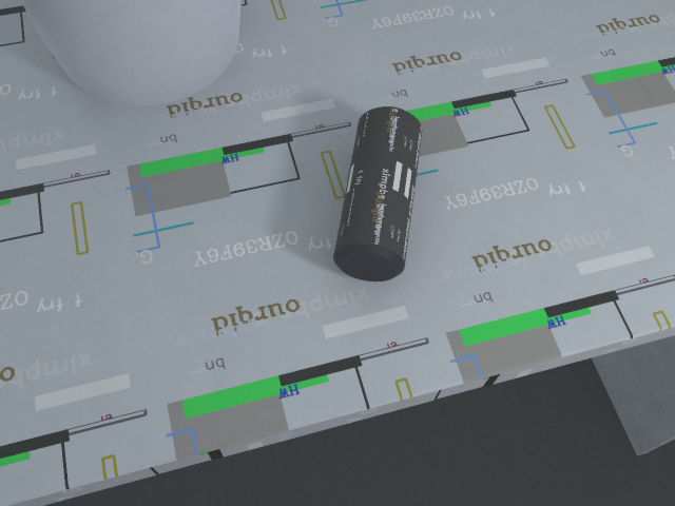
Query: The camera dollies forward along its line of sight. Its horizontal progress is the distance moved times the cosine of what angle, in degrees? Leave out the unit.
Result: 62
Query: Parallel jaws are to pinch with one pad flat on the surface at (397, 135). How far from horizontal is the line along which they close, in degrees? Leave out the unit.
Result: 76
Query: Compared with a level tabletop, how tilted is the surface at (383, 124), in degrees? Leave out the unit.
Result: 12
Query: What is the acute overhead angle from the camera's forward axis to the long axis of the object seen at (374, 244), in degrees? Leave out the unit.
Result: 5
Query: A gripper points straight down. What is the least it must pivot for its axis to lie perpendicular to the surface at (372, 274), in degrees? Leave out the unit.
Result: 90
